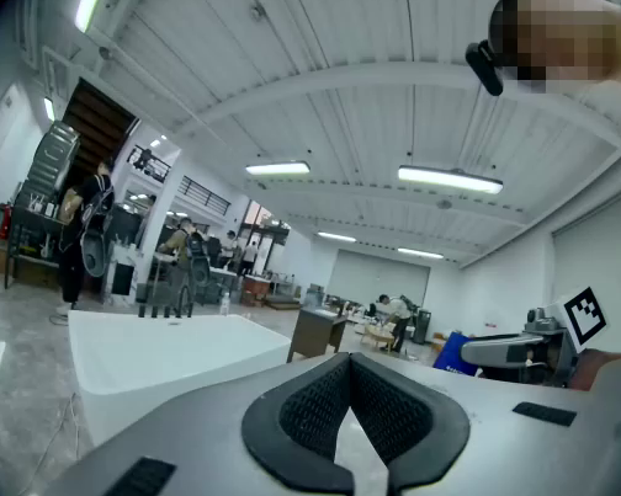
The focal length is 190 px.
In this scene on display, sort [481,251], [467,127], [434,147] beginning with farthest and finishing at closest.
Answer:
1. [481,251]
2. [434,147]
3. [467,127]

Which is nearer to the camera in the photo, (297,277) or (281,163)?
(281,163)

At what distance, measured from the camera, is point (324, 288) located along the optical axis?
5.428 meters

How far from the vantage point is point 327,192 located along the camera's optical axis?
3426 mm

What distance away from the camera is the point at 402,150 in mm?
2053

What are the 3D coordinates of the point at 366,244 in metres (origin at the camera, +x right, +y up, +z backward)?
(1.624, 0.122, -5.235)

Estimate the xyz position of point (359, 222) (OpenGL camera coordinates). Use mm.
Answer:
(1309, 722, -4923)

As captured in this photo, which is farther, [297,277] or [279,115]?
[297,277]

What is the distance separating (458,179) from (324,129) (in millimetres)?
1751

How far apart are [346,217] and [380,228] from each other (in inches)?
38.22

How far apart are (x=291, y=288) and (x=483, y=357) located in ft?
19.108

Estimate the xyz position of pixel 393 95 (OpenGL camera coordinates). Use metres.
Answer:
(0.727, 1.513, -1.419)

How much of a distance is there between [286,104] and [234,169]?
2.418 meters

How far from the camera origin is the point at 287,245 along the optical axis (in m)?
6.130

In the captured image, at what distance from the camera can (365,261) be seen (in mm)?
5226

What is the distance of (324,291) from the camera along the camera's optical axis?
17.846 feet

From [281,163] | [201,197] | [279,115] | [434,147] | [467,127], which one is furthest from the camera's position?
[201,197]

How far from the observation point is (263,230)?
576.5cm

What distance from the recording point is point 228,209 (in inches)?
216.18

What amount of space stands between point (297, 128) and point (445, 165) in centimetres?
202.3

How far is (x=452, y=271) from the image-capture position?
4.291 metres

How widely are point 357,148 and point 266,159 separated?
1.742 m
